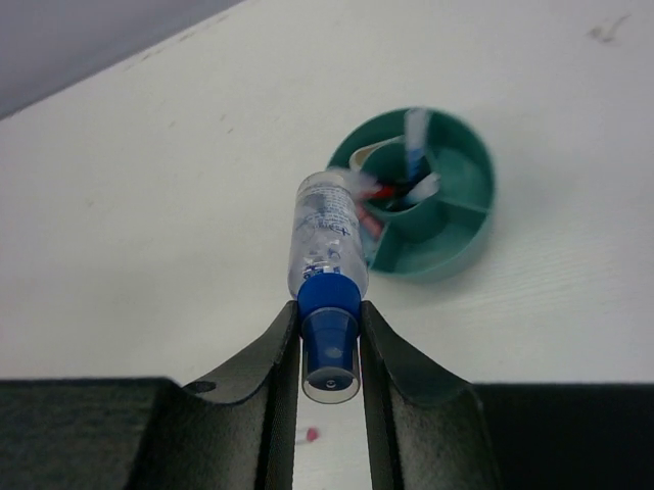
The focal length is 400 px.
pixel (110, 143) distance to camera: 61.7 cm
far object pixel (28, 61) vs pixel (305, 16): pixel (28, 61)
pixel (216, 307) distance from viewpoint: 48.8 cm
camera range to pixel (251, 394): 6.9 cm
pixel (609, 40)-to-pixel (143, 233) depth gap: 16.4 cm
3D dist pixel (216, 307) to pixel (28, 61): 57.6 cm
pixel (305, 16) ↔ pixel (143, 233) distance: 36.6 cm
